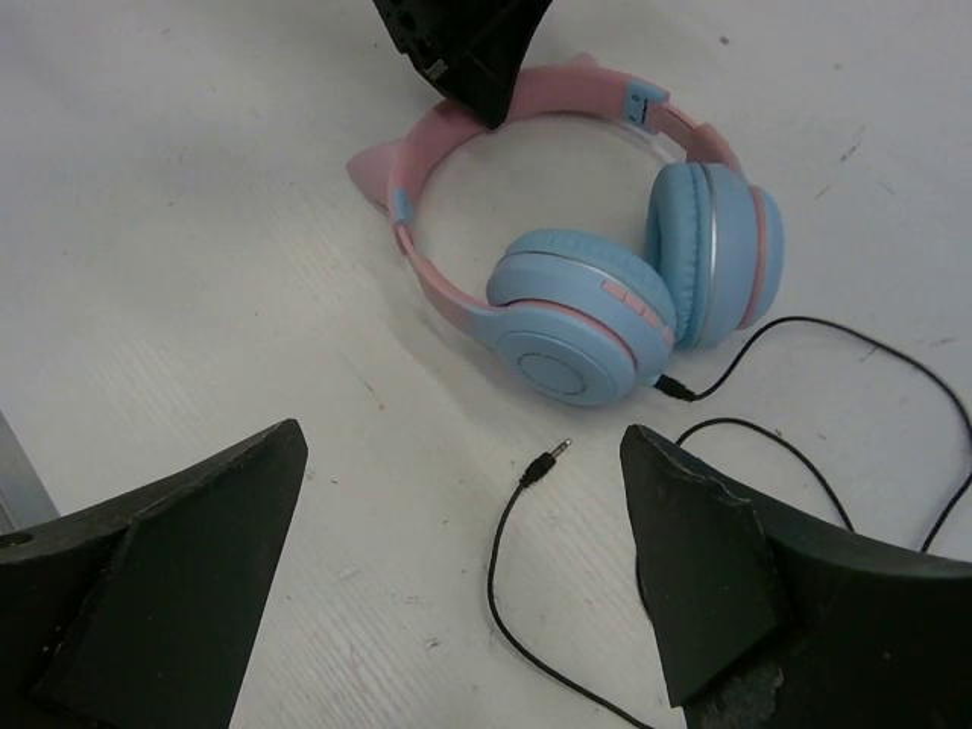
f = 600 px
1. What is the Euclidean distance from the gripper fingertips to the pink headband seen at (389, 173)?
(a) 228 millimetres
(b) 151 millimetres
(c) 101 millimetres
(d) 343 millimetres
a
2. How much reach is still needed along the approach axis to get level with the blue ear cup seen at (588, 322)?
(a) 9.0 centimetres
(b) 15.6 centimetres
a
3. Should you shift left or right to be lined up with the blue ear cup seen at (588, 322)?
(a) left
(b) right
b
